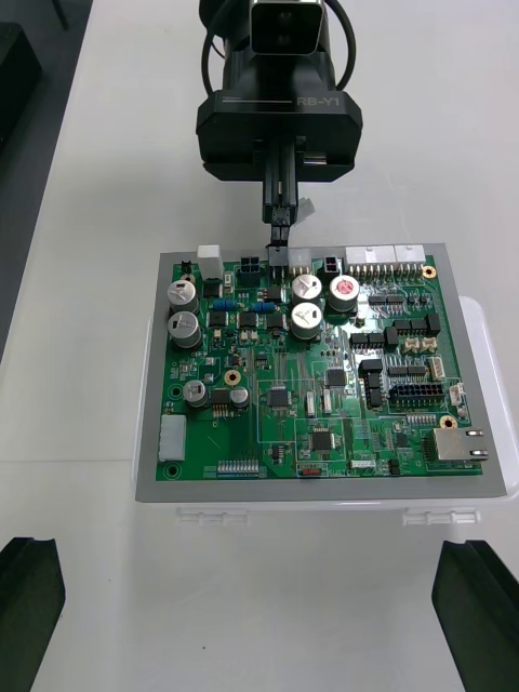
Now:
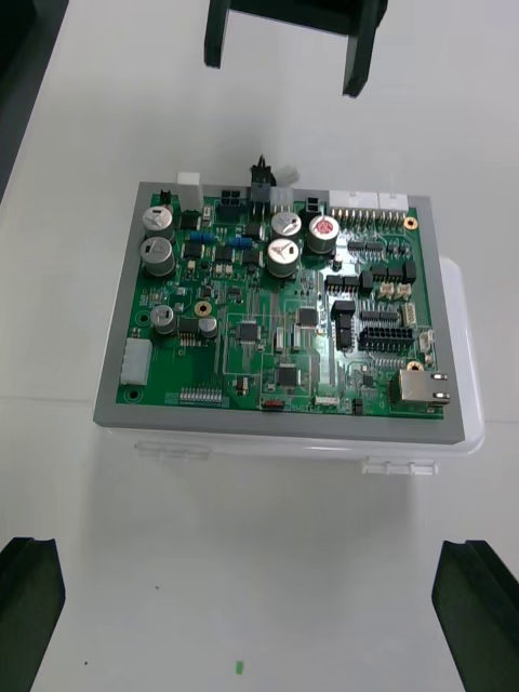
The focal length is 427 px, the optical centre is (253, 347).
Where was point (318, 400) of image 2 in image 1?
[354, 464]
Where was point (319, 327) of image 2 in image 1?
[348, 387]
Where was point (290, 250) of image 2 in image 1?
[313, 314]
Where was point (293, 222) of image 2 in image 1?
[314, 285]
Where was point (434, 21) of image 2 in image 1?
[426, 50]
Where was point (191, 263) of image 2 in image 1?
[217, 332]
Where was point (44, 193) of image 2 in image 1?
[65, 255]
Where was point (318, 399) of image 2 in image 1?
[354, 462]
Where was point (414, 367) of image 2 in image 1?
[447, 421]
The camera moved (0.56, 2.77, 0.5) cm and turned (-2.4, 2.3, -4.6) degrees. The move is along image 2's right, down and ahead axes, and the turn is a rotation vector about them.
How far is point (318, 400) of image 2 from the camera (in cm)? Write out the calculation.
Match in image 1: (354, 464)
Lens distortion: small
With the camera's turn undone = (354, 464) rotated by (2.4, -2.3, 4.6) degrees = (326, 451)
Disparity in y = 451 − 400 = 51 px
Pixels from centre = 451 − 347 = 104 px
Depth = (focal length × move down − pixels from centre × move ahead) ÷ disparity = (427 × 2.77 − 104 × 0.5) ÷ 51 = (1182.79 − 52) ÷ 51 = 1130.79 ÷ 51 = 22.2 cm
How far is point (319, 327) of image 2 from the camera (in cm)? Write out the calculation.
Match in image 1: (348, 387)
Lens distortion: small
With the camera's turn undone = (348, 387) rotated by (2.4, -2.3, 4.6) degrees = (327, 376)
Disparity in y = 376 − 327 = 49 px
Pixels from centre = 376 − 347 = 29 px
Depth = (focal length × move down − pixels from centre × move ahead) ÷ disparity = (427 × 2.77 − 29 × 0.5) ÷ 49 = (1182.79 − 14.5) ÷ 49 = 1168.29 ÷ 49 = 23.8 cm
